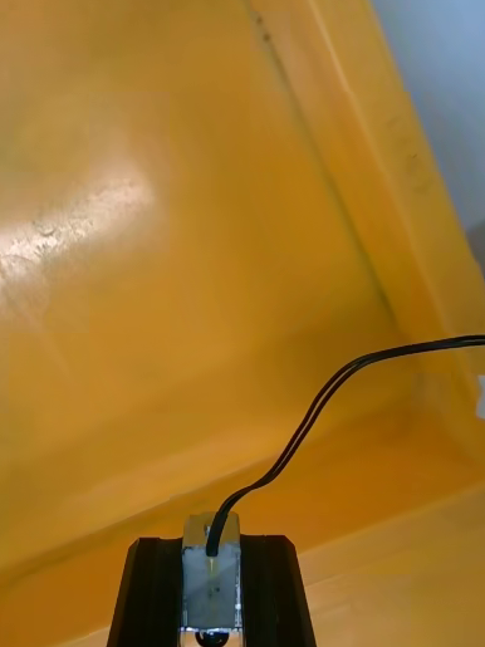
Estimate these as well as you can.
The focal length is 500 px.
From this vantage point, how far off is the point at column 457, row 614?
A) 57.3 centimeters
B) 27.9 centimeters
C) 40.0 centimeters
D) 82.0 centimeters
B
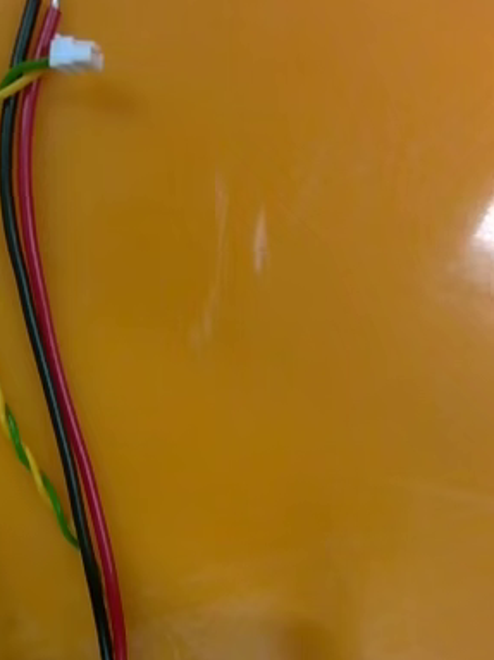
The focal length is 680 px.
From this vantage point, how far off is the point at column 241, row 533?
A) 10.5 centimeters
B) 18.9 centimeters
A
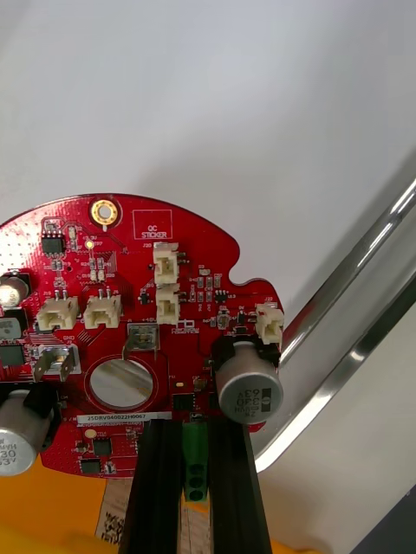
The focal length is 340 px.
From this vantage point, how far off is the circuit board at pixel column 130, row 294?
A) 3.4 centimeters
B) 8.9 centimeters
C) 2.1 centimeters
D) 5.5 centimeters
B
